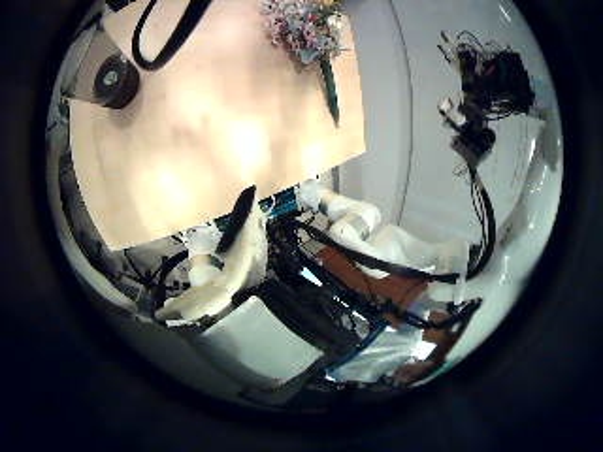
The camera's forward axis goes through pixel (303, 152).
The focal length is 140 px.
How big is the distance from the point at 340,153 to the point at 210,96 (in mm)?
537

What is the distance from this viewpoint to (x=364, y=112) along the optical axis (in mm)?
1137

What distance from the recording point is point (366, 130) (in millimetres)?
1176

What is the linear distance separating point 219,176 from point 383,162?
3.899 feet

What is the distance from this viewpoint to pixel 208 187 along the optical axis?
34.1 centimetres

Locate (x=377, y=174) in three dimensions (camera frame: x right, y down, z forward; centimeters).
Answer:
(66.8, 19.1, 118.9)

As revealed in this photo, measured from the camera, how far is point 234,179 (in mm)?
383

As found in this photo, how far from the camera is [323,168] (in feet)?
1.907

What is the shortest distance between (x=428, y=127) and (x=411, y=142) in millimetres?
172

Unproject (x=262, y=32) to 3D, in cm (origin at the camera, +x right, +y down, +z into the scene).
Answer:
(-12.8, -37.7, 35.0)

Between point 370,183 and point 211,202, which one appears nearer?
point 211,202

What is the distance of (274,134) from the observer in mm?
435

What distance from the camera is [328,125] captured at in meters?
0.564

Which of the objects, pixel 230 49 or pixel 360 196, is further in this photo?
pixel 360 196

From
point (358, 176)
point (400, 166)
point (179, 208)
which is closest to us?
point (179, 208)

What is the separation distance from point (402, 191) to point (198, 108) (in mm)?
1376

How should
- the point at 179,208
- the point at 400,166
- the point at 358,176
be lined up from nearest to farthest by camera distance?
1. the point at 179,208
2. the point at 400,166
3. the point at 358,176

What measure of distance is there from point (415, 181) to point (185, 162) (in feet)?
4.362

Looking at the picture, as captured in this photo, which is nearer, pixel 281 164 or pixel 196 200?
pixel 196 200

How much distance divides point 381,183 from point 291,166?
104.7 cm

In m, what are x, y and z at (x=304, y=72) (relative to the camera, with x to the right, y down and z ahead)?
(0.002, -0.284, 0.462)

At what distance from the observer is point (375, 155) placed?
1.162 metres

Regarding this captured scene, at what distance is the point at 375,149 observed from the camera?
1.148m
